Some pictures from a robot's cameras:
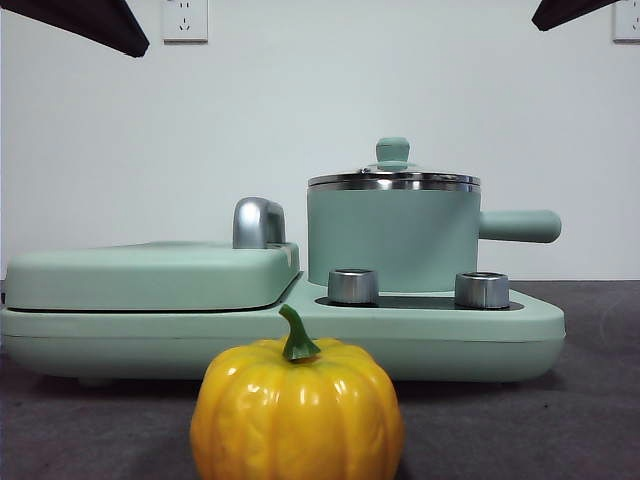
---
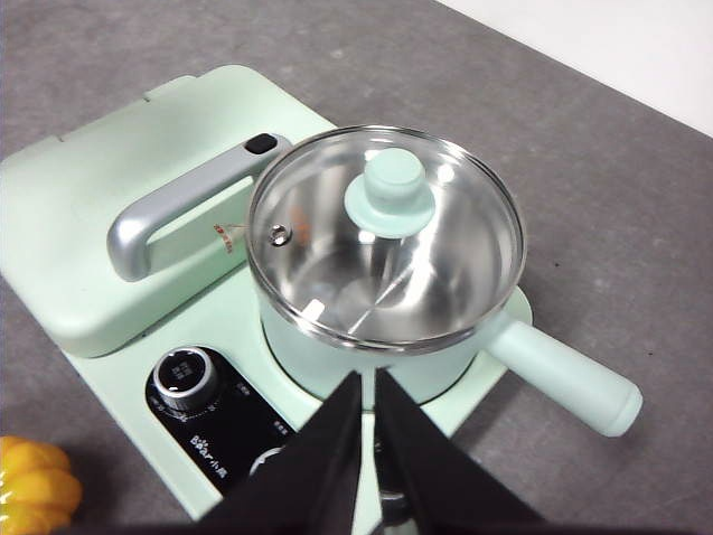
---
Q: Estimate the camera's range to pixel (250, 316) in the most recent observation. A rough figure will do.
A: Depth: 35 centimeters.
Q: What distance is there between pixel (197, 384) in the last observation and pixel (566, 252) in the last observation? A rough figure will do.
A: About 35 centimeters, straight-line.
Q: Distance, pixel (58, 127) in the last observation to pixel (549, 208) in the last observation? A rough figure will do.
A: Around 51 centimeters, point to point.
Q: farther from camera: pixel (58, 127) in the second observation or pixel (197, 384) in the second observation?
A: I think pixel (58, 127) in the second observation.
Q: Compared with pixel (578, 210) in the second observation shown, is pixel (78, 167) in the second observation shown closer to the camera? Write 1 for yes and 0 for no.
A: 1
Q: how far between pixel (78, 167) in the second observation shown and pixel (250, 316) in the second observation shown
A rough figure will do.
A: Close to 17 centimeters.
